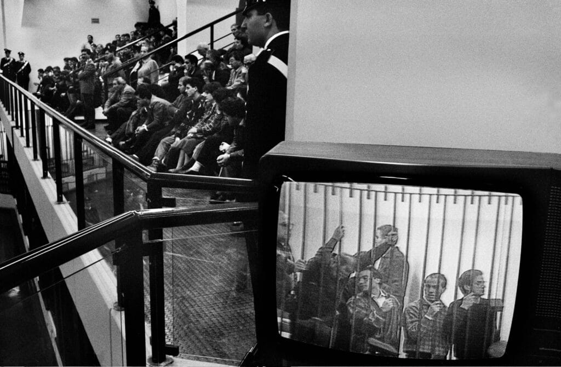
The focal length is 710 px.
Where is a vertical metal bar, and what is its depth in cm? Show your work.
Location: (156, 281)
Endpoints: (153, 183), (160, 362)
Size in the image = √((160 - 153)² + (362 - 183)²) = 179 px
Actual size ≈ 87.1 cm
Distance = focal length · actual size / size in the image = 710 · 87.1 / 179 = 345.5 cm
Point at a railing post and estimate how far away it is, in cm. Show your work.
Location: (116, 212)
Endpoints: (116, 159), (119, 310)
Size in the image = √((119 - 116)² + (310 - 159)²) = 151 px
Actual size ≈ 103.6 cm
Distance = focal length · actual size / size in the image = 710 · 103.6 / 151 = 487.1 cm
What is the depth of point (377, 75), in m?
3.258
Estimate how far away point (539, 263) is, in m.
2.247
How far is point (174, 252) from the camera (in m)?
3.409
